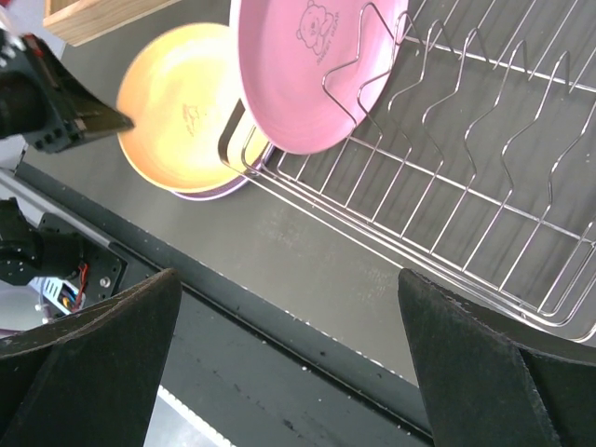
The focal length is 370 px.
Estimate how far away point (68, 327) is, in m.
0.09
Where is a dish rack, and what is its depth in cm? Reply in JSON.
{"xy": [462, 181], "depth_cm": 33.6}
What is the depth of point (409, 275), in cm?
13.7
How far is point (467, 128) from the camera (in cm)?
33.6
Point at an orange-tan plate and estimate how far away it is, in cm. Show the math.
Position in the image: (179, 95)
Edges: (174, 28), (184, 192)
Span in the image = sqrt((184 - 174)**2 + (192 - 28)**2) = 164 px
Actual span ~ 20.3 cm
Distance from the camera = focal length * actual span / span in the image = 370 * 20.3 / 164 = 45.8 cm
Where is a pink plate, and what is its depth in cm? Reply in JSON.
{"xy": [292, 41], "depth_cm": 28.3}
